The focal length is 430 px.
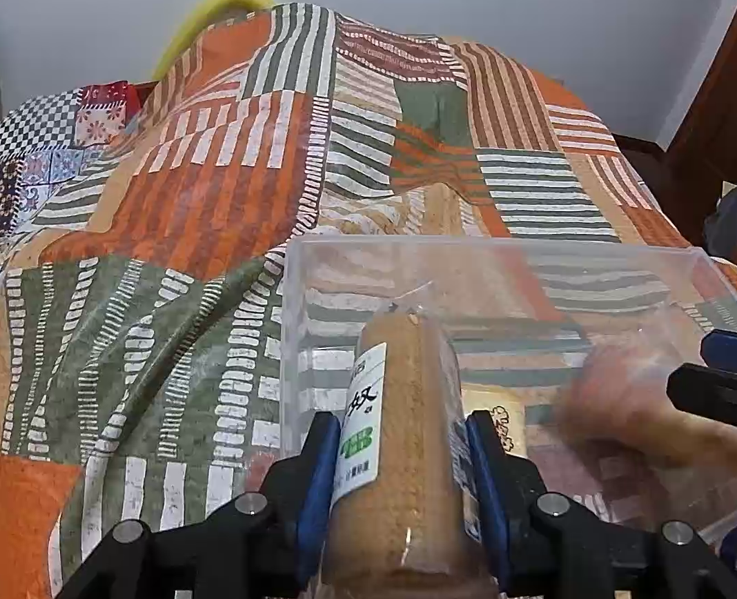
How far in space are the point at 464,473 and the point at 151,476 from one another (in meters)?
0.153

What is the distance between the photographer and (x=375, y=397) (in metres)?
0.109

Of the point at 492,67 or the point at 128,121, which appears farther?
the point at 128,121

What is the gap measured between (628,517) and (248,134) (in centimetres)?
42.2

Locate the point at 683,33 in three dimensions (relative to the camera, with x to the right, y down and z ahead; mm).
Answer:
(1429, -1289, 1277)

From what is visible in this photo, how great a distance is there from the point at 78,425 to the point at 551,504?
0.687 ft

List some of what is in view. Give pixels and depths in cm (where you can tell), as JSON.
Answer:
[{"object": "striped patchwork quilt", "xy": [213, 201], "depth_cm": 32.7}, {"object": "tan cracker roll", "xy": [398, 422], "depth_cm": 9.9}, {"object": "clear plastic bin", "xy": [495, 246]}]

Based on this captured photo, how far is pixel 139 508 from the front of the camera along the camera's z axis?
0.521 ft

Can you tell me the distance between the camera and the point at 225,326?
217 mm

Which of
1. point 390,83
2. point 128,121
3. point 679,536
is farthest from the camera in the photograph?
point 128,121

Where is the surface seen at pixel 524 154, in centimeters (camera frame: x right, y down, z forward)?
(19.3, -18.5, 48.7)

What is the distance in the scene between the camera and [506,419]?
16.0cm

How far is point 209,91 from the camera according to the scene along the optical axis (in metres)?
0.423

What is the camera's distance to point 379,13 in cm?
118.1

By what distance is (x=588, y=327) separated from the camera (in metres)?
0.260

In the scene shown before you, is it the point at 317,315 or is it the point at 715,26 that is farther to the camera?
the point at 715,26

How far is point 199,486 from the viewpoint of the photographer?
0.167m

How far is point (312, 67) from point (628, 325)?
412 millimetres
